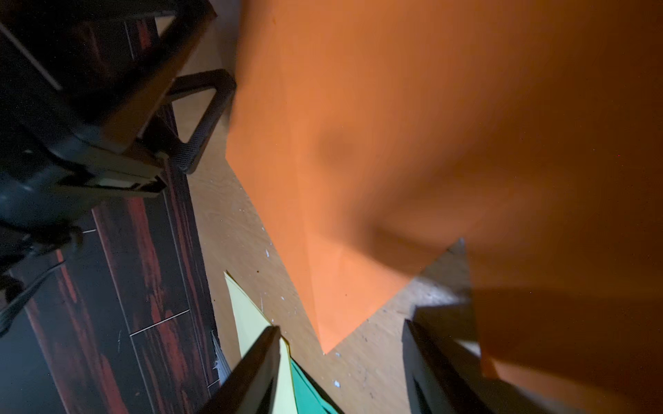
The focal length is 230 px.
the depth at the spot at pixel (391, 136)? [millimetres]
85 millimetres
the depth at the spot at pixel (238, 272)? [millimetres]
300 millimetres
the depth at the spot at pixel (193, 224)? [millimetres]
565 millimetres
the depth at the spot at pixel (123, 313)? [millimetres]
502 millimetres
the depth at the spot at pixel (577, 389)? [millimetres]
59 millimetres
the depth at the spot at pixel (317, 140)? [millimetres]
115 millimetres
